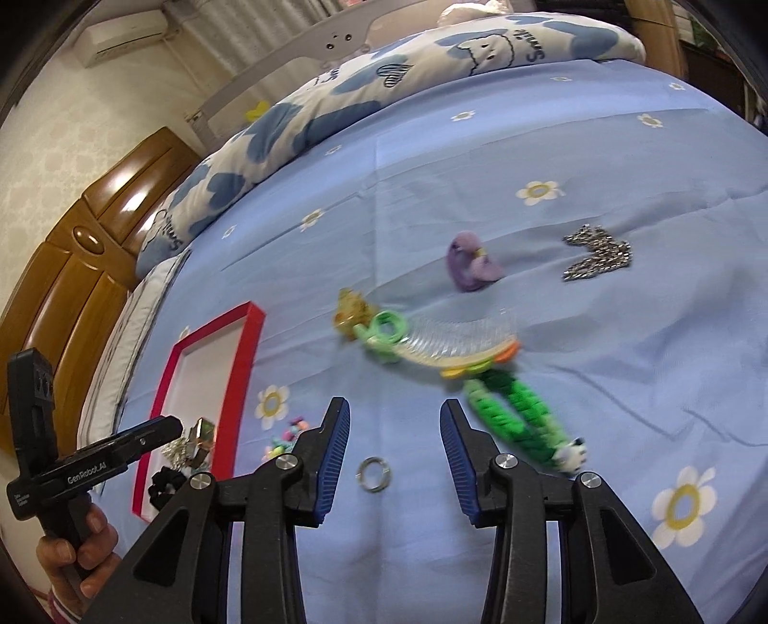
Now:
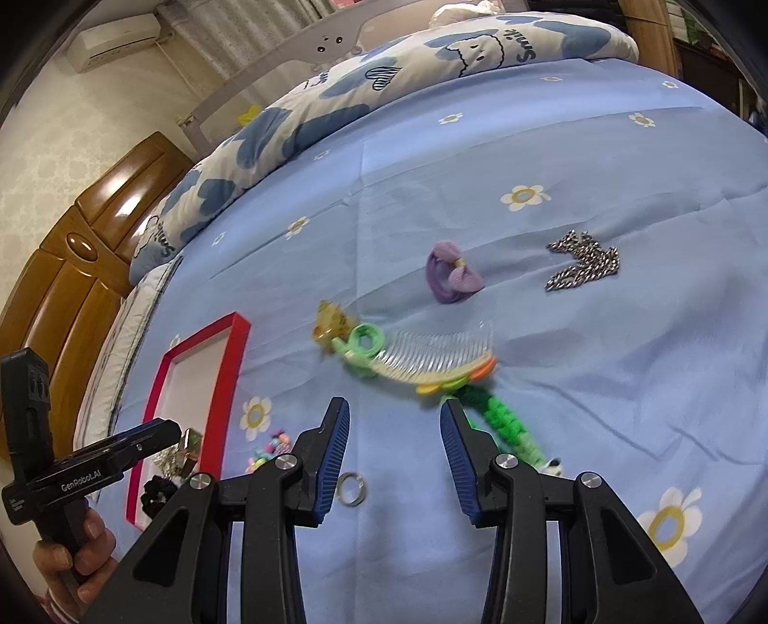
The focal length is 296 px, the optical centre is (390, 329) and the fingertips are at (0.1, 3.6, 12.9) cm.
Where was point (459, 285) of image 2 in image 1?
[480, 274]
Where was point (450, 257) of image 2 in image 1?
[471, 247]
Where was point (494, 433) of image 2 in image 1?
[518, 415]
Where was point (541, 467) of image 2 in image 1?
[564, 447]
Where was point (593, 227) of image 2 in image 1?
[606, 221]
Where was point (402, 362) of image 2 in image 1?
[425, 348]
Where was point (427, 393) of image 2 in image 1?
[452, 377]
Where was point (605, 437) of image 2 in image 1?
[623, 418]
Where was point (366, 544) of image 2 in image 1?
[389, 530]
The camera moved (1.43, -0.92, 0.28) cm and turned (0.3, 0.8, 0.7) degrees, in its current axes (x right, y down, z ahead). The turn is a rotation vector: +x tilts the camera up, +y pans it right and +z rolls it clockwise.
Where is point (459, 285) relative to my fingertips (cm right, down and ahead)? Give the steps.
Match in image 1: (480, 274)
Lens distortion: too large to triangulate
Depth ≈ 21.6 cm
Right of the camera ≈ 5.2 cm
Down from the camera ≈ -3.3 cm
Offset = (right, down, depth) - fingertips = (5.2, -3.3, 21.6) - (0.1, 3.6, 12.9) = (5.1, -6.9, 8.7) cm
Between the fingers? no
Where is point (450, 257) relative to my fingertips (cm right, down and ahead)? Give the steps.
Match in image 1: (471, 247)
Lens distortion: too large to triangulate
Depth ≈ 22.3 cm
Right of the camera ≈ 4.7 cm
Down from the camera ≈ -5.6 cm
Offset = (right, down, depth) - fingertips = (4.7, -5.6, 22.3) - (0.1, 3.6, 12.9) = (4.6, -9.2, 9.4) cm
Between the fingers? no
